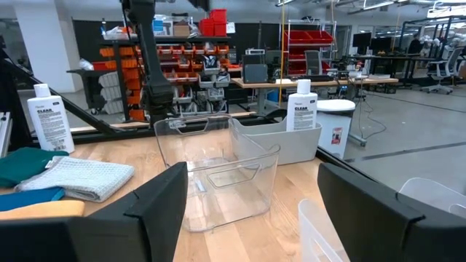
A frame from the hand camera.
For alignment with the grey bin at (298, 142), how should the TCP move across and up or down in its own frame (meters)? 0.135 meters right, 0.153 meters down.
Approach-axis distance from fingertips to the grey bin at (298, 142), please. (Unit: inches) About 15.5 inches.
